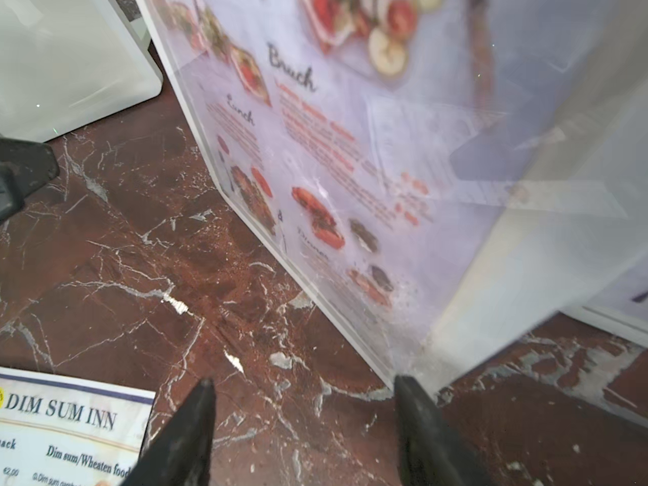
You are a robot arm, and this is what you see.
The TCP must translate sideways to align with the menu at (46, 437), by 15.4 cm to the left.
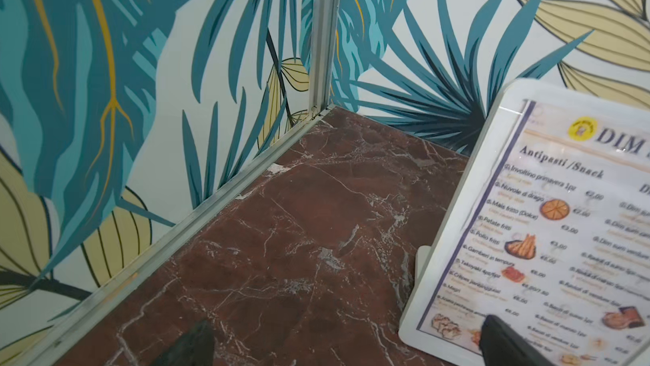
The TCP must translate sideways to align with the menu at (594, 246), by 16.0 cm to the right.
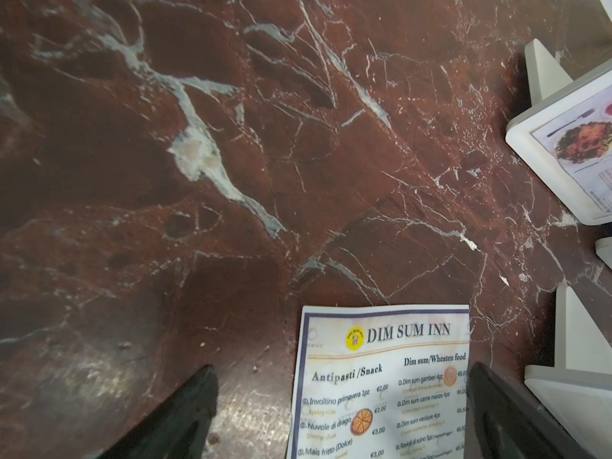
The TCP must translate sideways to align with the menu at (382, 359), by 2.6 cm to the right.
